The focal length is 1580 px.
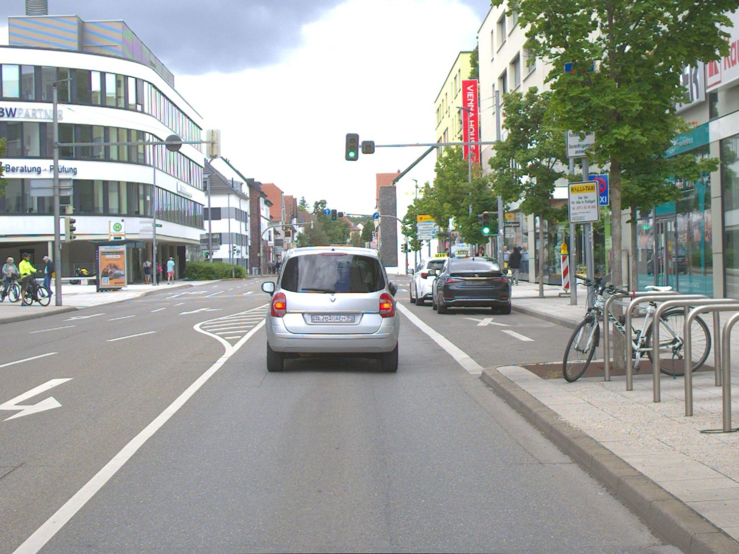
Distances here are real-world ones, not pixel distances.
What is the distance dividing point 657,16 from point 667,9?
1.04 feet

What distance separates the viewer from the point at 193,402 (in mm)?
15826

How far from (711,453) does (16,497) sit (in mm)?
4661

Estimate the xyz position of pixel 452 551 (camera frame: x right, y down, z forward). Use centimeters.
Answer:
(43, 140, 811)

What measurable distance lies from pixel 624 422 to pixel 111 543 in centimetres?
582

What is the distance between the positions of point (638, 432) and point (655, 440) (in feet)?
1.49

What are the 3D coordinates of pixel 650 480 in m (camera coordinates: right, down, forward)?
(1.72, 1.24, 9.72)

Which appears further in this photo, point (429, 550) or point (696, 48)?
point (696, 48)

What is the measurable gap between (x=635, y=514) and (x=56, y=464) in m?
4.25

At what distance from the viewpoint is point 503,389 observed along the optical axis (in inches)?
687

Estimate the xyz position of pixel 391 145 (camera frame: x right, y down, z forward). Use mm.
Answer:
(851, -4959, 60205)

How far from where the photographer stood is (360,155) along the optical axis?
59943 millimetres

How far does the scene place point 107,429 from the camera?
1352 cm

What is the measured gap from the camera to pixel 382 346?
18888mm

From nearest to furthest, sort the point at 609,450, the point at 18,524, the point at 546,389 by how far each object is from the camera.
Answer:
the point at 18,524
the point at 609,450
the point at 546,389

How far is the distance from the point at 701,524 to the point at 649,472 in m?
1.97

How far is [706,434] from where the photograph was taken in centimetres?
1193

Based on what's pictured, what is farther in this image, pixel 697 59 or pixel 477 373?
pixel 477 373

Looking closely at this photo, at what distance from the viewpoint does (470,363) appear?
21596mm

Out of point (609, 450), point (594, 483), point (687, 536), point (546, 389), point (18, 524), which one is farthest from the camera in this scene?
point (546, 389)

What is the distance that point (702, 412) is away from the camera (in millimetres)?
12718

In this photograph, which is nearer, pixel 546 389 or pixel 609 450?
pixel 609 450

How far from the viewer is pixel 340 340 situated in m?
18.8
